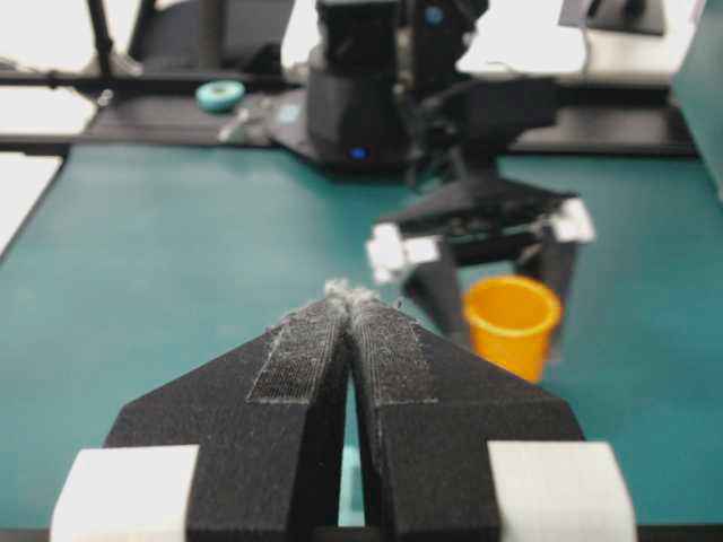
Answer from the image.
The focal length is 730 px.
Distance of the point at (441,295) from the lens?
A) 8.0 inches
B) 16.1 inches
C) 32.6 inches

B

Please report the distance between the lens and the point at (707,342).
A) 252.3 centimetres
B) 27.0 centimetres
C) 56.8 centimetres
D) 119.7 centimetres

C

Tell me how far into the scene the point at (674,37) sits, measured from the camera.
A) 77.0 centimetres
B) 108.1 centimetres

B

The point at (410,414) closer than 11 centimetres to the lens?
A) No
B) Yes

B

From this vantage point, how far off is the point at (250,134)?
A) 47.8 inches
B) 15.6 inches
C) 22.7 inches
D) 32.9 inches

D

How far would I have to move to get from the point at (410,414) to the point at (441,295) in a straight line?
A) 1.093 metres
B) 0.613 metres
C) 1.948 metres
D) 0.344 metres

D

